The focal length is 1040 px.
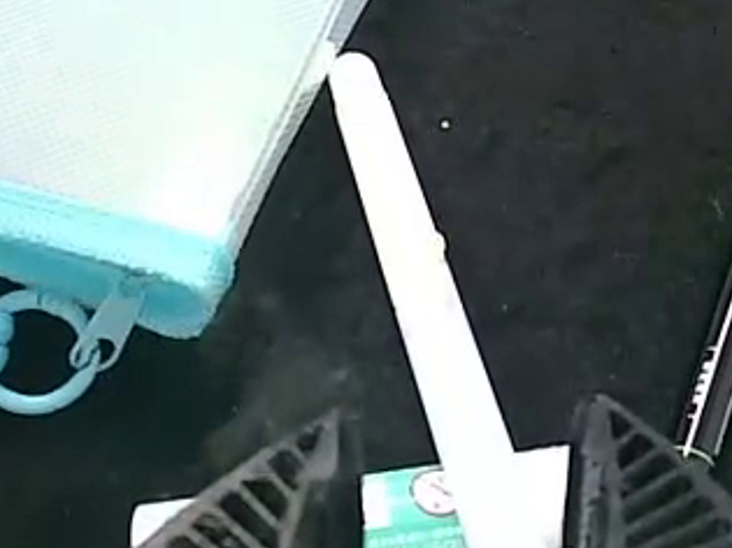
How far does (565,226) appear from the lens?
0.215 m

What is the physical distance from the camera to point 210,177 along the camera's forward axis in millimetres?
212

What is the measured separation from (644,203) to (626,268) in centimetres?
1.7

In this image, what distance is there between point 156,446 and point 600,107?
11.8 cm

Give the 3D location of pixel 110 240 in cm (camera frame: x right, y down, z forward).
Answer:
(-4.2, -0.5, 18.1)

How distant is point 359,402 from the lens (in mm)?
198

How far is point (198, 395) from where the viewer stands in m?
0.201

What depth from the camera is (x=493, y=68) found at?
0.237 meters

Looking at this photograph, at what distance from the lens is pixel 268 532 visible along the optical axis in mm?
112

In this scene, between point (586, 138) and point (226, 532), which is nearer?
point (226, 532)

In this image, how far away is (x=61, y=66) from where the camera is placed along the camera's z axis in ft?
0.751

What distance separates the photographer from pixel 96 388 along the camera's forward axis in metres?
0.203

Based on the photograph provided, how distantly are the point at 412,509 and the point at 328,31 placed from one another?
0.107 metres

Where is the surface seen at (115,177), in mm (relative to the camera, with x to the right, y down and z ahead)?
(-49, -19, 214)

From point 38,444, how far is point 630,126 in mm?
137

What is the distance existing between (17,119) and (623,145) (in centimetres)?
12.6

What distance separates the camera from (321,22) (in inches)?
9.04

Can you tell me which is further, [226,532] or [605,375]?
[605,375]

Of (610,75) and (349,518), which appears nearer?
(349,518)

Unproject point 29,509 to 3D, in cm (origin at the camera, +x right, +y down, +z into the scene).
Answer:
(-5.9, 4.2, 19.3)
